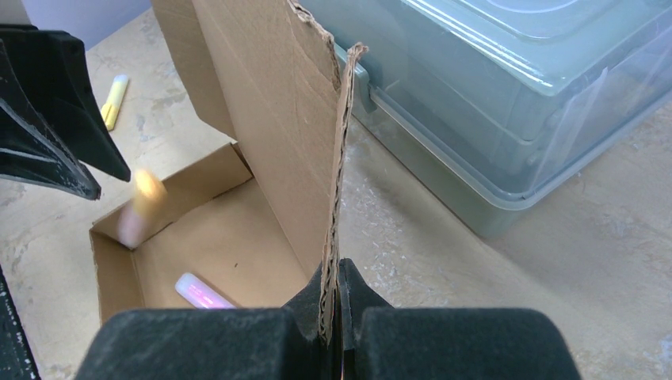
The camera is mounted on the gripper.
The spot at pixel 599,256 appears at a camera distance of 0.323 metres.
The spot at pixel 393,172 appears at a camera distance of 0.409 metres.
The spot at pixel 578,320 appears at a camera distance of 0.303 metres.
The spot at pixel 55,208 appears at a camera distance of 0.487 metres.
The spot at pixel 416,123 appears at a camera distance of 0.294 metres.
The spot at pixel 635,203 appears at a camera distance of 0.340 metres.
